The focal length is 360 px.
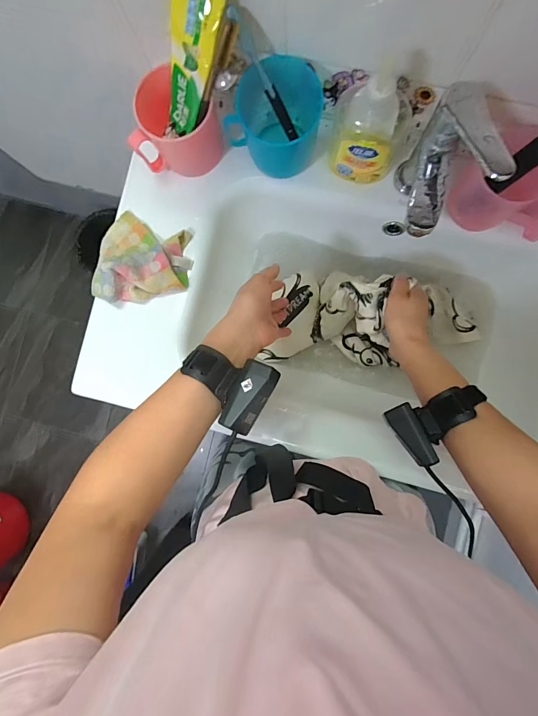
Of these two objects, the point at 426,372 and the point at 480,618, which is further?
the point at 426,372

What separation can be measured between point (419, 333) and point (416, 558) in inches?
9.86

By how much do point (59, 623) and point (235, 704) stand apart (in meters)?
0.119

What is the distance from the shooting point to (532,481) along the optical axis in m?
0.294

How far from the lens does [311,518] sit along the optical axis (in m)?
0.287

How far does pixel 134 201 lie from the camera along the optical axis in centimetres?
53.0

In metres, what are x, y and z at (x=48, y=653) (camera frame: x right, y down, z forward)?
(-0.110, 0.147, 0.181)

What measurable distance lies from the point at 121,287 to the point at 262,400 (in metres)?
0.289

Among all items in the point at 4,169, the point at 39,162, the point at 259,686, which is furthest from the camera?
the point at 4,169

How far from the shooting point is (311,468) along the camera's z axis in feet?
1.450

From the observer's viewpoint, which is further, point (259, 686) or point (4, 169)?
point (4, 169)

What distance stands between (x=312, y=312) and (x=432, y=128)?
0.888ft

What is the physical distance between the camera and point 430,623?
18.2 centimetres

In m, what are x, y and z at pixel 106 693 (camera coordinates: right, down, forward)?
(-0.072, 0.149, 0.161)

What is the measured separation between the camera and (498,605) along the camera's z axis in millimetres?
198

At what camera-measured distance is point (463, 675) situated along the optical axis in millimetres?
159

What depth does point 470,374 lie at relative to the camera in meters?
0.583

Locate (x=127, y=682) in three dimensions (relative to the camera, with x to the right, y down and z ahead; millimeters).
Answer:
(-64, 146, 164)

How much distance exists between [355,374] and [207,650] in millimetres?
474

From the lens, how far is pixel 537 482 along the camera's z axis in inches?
11.48

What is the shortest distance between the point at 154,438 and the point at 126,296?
0.914 feet

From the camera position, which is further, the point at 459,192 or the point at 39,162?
the point at 39,162

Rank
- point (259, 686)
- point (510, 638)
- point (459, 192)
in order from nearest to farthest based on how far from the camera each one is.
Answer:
point (259, 686) < point (510, 638) < point (459, 192)
